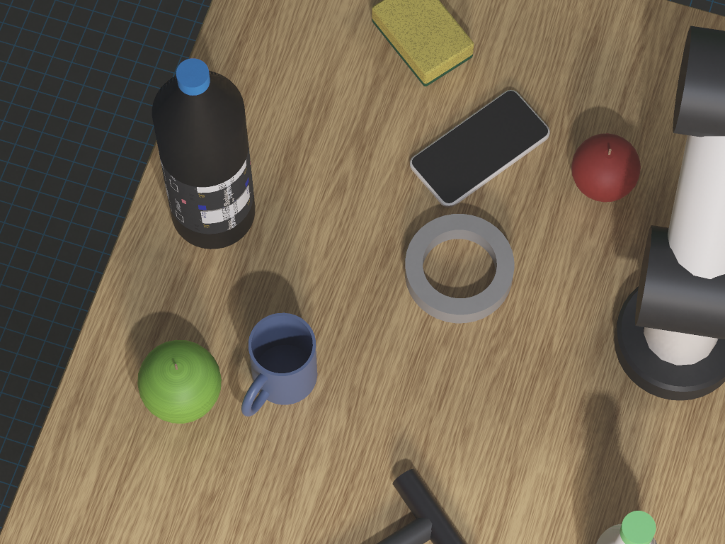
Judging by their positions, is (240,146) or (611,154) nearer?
(240,146)

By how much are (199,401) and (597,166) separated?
1.549 ft

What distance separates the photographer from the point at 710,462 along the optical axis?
2.25 meters

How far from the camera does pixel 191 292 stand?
91.08 inches

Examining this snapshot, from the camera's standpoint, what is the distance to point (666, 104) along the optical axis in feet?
7.86

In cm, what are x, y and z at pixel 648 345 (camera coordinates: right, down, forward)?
(28.6, 7.3, 225.5)

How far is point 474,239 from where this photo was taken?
7.638 ft

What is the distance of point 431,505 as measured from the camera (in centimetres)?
220.1

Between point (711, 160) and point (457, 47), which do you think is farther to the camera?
point (457, 47)

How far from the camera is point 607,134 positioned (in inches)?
91.35

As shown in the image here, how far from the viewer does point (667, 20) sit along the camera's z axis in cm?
243.4

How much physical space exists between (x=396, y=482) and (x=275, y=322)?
0.20m

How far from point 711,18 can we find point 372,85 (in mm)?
376

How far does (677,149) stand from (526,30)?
21.0 cm

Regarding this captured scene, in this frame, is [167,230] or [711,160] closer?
[711,160]

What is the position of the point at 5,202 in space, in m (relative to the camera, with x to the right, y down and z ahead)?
(-0.525, -0.103, 3.311)

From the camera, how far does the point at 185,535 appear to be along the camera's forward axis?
87.25 inches
